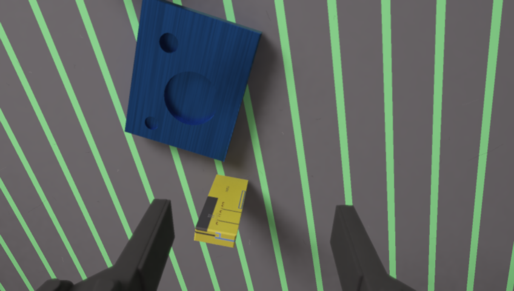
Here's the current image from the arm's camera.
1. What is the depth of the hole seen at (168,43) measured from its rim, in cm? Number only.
0.8
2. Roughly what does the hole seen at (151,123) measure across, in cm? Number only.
1.0
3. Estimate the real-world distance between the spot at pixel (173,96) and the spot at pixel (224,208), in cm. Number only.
8.5
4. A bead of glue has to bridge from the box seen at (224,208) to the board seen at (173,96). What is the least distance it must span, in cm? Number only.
1.9
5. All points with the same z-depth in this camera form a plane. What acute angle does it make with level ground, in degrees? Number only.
24
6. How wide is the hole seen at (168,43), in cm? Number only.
1.2
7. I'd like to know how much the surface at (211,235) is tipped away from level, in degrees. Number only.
0
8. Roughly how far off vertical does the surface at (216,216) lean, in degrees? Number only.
0
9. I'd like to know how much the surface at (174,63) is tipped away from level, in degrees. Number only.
0
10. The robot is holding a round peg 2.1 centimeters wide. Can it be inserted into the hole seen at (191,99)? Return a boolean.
true
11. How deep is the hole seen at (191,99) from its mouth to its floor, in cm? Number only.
0.6
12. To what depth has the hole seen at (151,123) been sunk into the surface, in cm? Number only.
0.3
